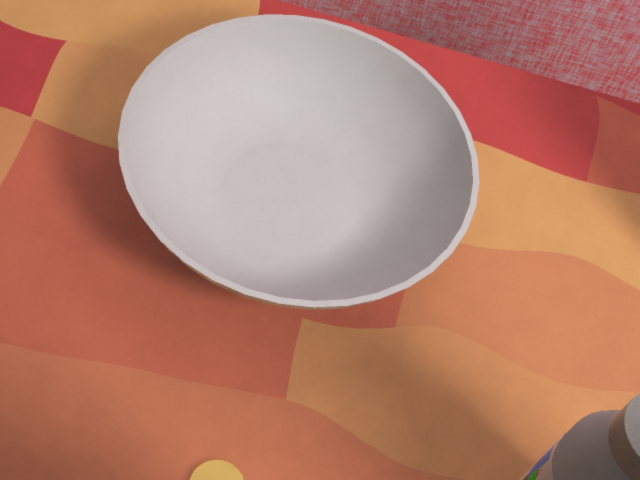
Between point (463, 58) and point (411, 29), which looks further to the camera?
point (411, 29)

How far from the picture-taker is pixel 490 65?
22.33 inches

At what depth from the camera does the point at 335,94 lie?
1.682ft

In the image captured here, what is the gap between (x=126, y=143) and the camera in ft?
1.448

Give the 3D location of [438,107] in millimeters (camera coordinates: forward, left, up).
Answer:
(491, -58, 64)

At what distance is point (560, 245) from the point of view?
0.507m

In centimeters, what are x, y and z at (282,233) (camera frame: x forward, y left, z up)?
(47.7, 1.8, 0.3)

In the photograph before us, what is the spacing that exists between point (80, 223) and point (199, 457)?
0.410 feet

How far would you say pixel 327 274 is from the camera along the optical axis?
46.7 cm

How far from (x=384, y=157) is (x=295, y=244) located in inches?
2.70

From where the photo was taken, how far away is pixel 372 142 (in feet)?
1.668

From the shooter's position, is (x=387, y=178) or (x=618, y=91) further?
(x=618, y=91)

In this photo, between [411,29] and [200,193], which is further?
[411,29]

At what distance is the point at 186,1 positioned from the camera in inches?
21.75

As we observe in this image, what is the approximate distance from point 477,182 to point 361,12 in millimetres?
318

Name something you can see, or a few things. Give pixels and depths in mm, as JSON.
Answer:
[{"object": "bowl", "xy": [298, 161], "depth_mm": 502}]

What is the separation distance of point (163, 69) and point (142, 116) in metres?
0.026

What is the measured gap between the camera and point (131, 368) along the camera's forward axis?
0.431 m
